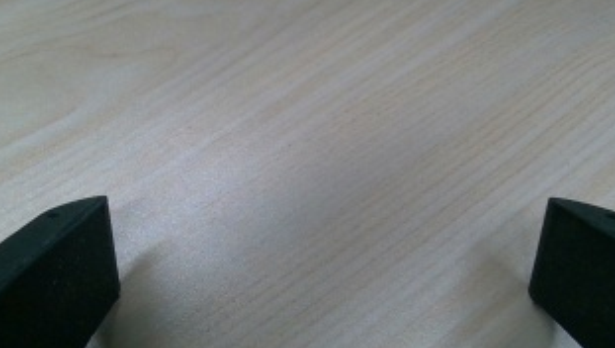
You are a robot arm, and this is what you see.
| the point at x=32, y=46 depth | 117 millimetres. |
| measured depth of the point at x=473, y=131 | 112 millimetres. |
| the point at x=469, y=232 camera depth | 98 millimetres. |
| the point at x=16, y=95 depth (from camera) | 108 millimetres. |
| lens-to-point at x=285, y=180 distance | 101 millimetres. |
